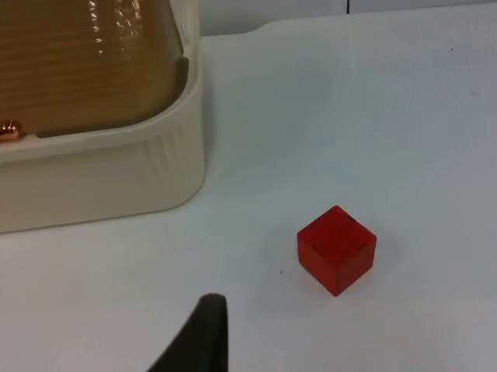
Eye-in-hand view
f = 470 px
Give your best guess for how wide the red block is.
roughly 6.7 cm
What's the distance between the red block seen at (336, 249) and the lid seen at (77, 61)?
I'd say 26.2 cm.
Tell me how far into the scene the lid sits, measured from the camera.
Roughly 38.3 cm from the viewpoint.
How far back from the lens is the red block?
The camera is 40.0 cm from the red block.
